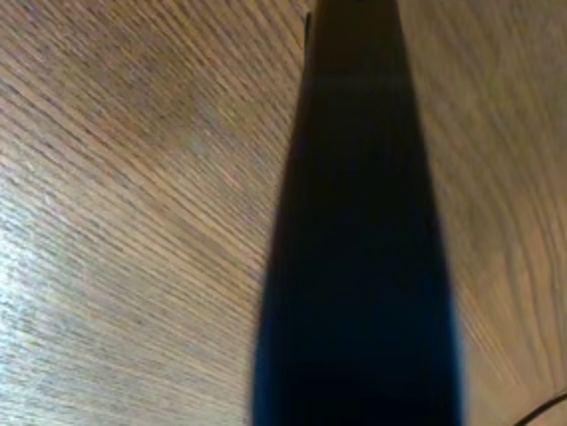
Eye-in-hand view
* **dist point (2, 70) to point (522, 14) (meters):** 0.124
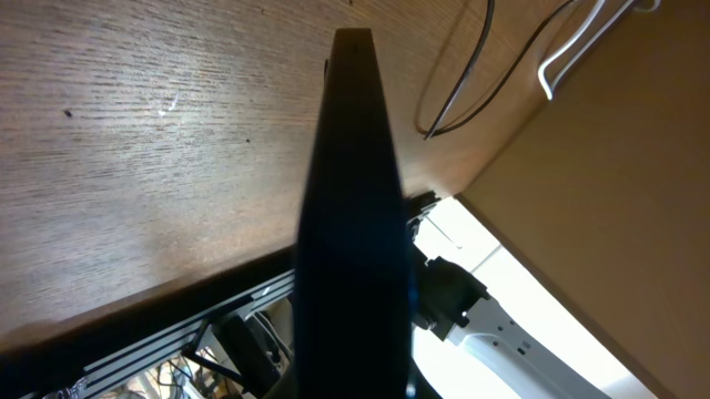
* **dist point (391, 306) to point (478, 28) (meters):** 0.296
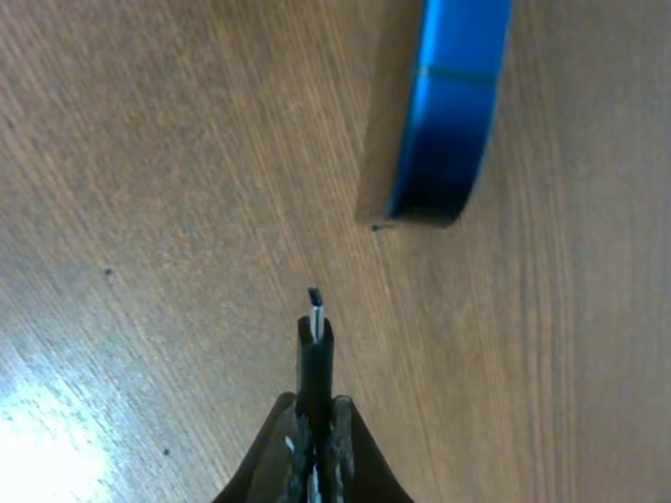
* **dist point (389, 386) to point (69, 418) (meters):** 0.138
